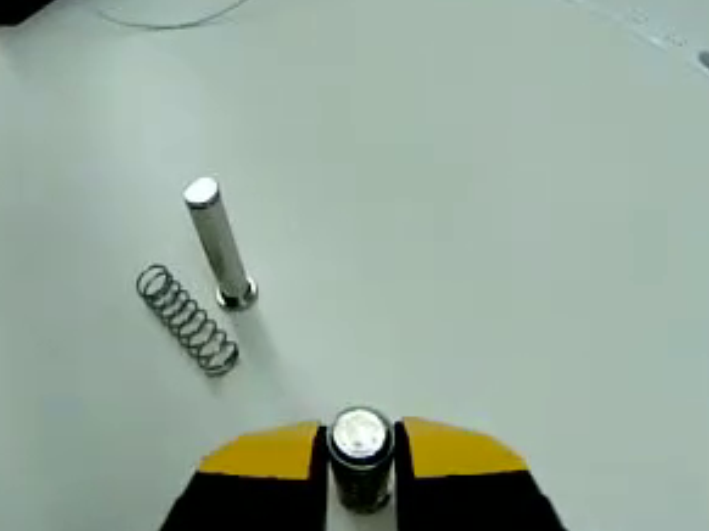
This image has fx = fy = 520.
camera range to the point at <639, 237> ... 208 mm
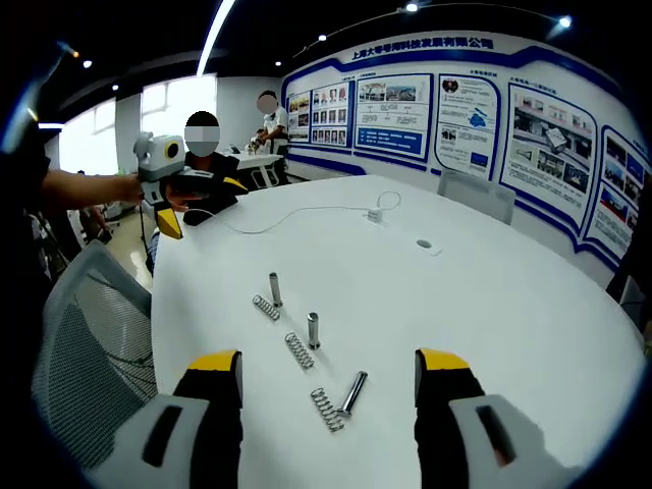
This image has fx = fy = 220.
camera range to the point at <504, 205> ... 790 mm
